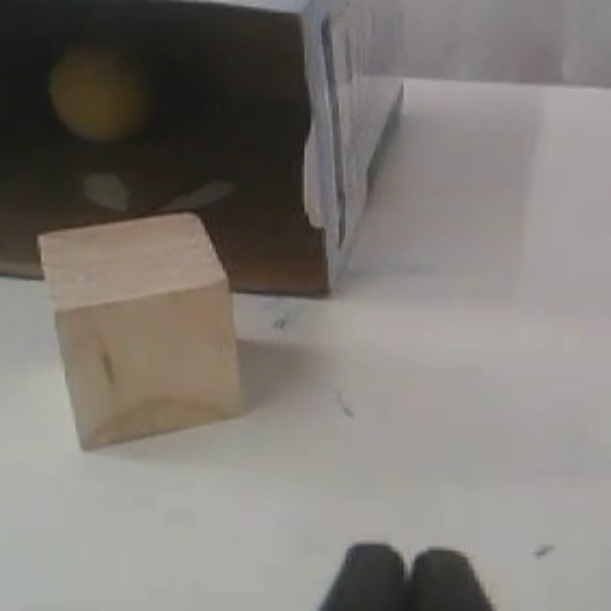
Question: Compared with 0.1 m, is the yellow tennis ball narrower?
[A] Yes
[B] No
Answer: [A]

Question: With the gripper camera fixed, should the yellow tennis ball be shifted right or left to centre it horizontally?
[A] left
[B] right
Answer: [B]

